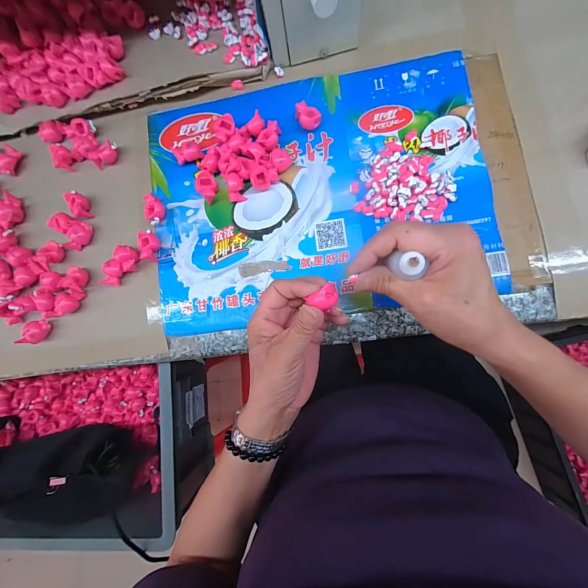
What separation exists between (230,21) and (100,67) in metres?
0.171

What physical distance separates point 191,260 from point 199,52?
0.260 metres

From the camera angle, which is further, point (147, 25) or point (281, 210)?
point (147, 25)

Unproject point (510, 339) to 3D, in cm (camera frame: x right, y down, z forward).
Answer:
(14.7, 3.1, 18.4)

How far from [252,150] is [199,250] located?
131 millimetres

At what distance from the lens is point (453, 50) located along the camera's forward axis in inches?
12.56

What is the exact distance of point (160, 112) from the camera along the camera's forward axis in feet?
1.179

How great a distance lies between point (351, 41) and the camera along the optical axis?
0.327 metres

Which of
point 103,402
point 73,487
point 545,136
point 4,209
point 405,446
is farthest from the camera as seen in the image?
point 103,402

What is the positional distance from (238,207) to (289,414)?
9.43 inches

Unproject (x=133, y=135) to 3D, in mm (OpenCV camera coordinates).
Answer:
(-210, -207, 355)

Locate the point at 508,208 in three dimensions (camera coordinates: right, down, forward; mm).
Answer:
(231, -92, 291)

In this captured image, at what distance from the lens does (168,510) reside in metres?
0.384

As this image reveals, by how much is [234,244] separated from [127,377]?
35.9 cm

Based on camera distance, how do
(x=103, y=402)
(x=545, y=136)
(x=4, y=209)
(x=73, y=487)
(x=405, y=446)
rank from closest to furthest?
1. (x=405, y=446)
2. (x=545, y=136)
3. (x=4, y=209)
4. (x=73, y=487)
5. (x=103, y=402)

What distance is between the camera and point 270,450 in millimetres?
261

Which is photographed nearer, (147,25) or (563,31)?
(563,31)

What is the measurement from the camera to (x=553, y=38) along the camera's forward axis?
0.309 meters

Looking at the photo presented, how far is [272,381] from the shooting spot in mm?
227

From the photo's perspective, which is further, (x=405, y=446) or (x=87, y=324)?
(x=87, y=324)

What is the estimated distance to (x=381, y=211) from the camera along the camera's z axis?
0.979 ft

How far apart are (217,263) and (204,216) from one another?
0.062m

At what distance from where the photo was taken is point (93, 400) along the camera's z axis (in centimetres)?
50.8
